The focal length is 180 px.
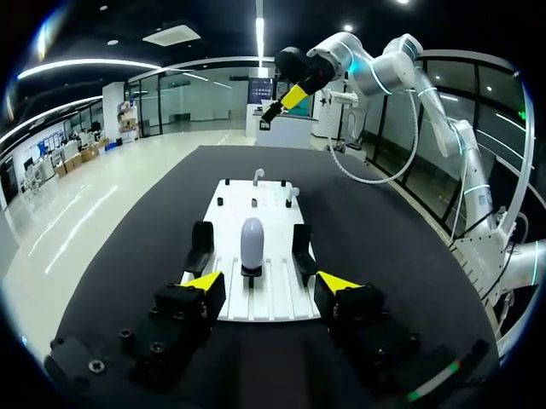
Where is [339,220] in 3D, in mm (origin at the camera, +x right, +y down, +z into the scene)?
(114, 23, 304)

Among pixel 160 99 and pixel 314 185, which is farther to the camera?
pixel 160 99

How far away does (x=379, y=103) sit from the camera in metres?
2.644

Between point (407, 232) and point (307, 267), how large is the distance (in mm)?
248

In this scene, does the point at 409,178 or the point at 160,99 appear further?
the point at 160,99

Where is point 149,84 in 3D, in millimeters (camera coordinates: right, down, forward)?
(-3758, -3668, 3406)

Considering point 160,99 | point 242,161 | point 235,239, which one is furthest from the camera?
point 160,99

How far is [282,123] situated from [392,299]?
7.971 ft

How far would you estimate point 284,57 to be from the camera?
0.255m

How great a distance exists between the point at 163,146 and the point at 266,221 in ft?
12.895

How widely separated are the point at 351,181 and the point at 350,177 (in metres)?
0.034

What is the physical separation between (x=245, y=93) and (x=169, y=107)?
2259 mm

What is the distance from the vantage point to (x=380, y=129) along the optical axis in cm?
277.3

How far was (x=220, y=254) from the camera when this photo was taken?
0.703 feet

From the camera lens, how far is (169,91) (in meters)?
3.649

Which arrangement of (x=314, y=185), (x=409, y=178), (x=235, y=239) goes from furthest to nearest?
1. (x=409, y=178)
2. (x=314, y=185)
3. (x=235, y=239)

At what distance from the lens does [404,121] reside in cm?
212.6

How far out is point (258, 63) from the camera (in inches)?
139.38

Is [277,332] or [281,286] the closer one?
[277,332]

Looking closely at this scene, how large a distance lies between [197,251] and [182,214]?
13.5 cm

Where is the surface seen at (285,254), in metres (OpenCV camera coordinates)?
(0.012, 0.060, 0.223)

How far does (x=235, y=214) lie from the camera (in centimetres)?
28.9

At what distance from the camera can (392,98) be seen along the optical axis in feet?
7.448
